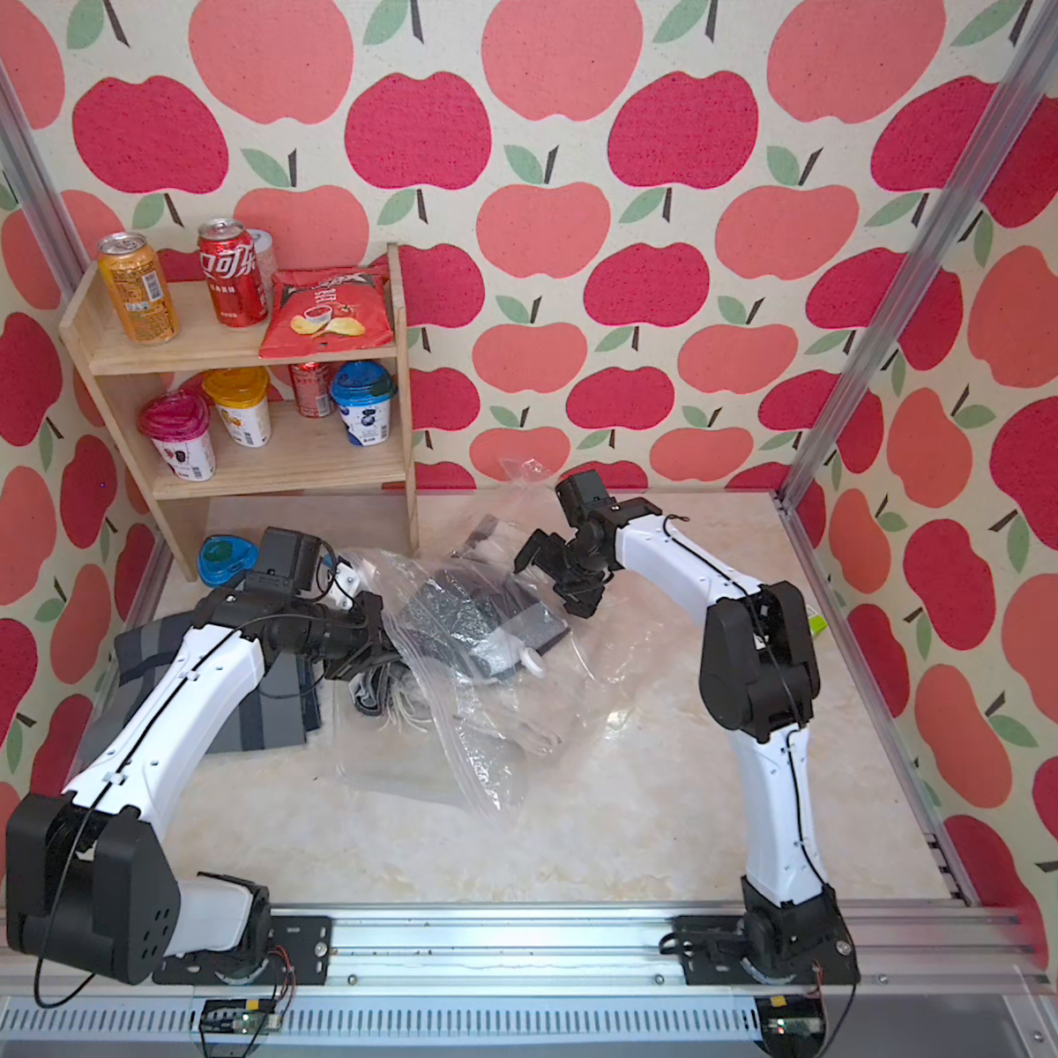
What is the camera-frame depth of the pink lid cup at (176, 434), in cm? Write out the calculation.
Opposite edges: (145, 436), (208, 431)
Actual size ~ 8.4 cm
Size in pixels = sqrt((208 - 145)**2 + (436 - 431)**2) = 63 px
Focal length ~ 650 px
Depth = focal length * actual size / size in pixels = 650 * 8.4 / 63 = 86.7 cm
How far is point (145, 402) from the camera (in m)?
0.904
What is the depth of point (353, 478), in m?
0.974
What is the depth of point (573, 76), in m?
0.782
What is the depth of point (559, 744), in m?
0.860
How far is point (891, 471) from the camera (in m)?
1.002
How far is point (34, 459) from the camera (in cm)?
86.6
